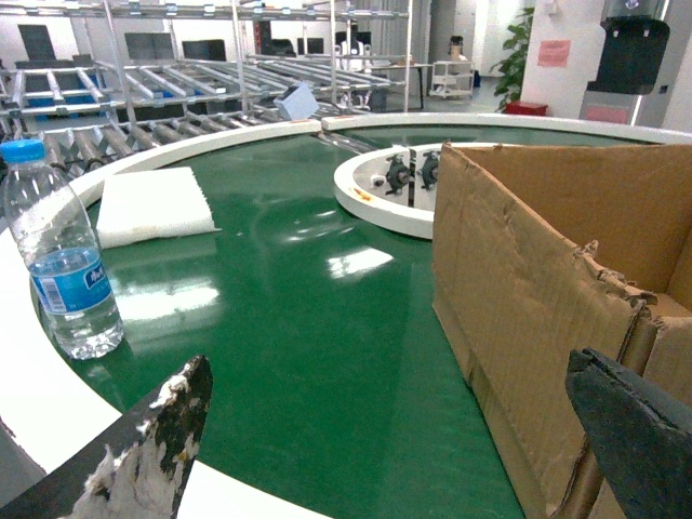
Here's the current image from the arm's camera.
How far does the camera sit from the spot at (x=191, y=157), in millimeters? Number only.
1172
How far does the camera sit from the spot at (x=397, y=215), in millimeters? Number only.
694
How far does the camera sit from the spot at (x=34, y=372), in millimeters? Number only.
345
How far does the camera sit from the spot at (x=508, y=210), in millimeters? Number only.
288
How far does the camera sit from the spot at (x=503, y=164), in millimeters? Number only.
453
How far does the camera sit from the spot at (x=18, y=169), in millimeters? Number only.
360
